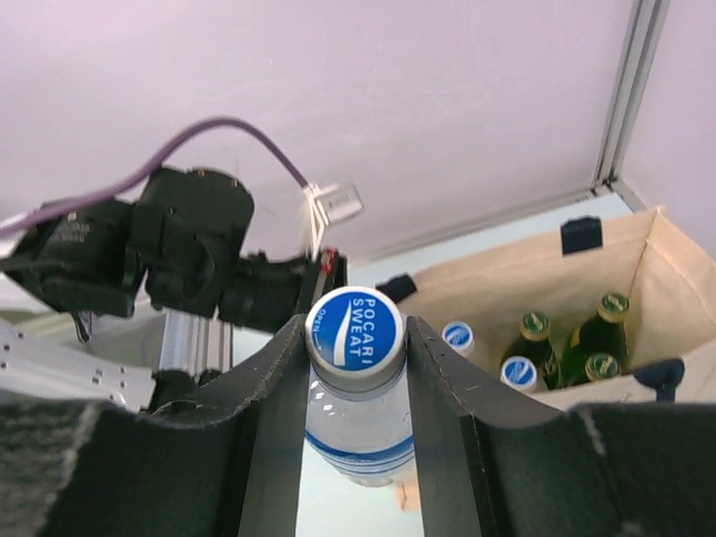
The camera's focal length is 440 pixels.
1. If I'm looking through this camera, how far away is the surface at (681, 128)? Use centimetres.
Estimated at 59.8 cm.
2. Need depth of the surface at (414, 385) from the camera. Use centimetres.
Maybe 11.8 cm.
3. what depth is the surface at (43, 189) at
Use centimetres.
Roughly 65.9 cm from the viewpoint.
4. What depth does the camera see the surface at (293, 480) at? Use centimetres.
The surface at (293, 480) sits about 10.2 cm away.
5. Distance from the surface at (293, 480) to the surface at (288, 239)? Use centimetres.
Approximately 72.9 cm.
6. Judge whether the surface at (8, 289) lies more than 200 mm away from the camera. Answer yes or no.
yes
